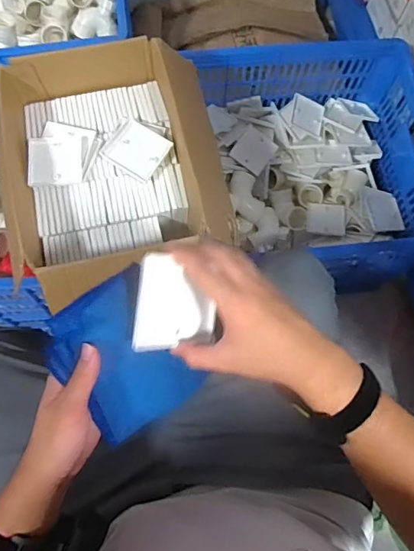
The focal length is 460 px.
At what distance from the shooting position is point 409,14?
105.7 cm

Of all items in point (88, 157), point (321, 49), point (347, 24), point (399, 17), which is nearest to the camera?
point (88, 157)

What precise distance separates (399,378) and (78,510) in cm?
93.8

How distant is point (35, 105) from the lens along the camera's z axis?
2.618ft

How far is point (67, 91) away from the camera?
80.2 centimetres

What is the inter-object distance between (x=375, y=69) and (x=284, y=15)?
39.7cm

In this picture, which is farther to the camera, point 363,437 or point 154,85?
point 154,85

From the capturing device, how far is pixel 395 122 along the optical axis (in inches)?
41.19

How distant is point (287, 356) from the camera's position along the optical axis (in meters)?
0.381

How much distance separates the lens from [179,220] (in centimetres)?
78.0

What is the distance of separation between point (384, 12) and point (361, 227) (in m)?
0.587

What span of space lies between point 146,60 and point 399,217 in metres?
0.658

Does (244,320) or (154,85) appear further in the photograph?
(154,85)

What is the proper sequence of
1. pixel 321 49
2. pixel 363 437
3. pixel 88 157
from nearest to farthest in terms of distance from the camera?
pixel 363 437
pixel 88 157
pixel 321 49

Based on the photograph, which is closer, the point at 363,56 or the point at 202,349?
the point at 202,349

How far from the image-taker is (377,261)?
3.228ft

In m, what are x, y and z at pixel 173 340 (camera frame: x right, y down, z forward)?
(-0.032, 0.061, 0.432)

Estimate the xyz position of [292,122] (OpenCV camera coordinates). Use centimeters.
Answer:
(20.2, -36.4, 106.9)

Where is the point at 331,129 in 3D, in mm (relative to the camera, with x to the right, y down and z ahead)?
(301, -355, 1092)

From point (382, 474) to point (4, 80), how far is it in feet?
2.506

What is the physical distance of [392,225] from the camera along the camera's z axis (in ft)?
3.402

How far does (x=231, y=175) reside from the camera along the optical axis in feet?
3.522

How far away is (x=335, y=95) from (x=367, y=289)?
1.650 ft
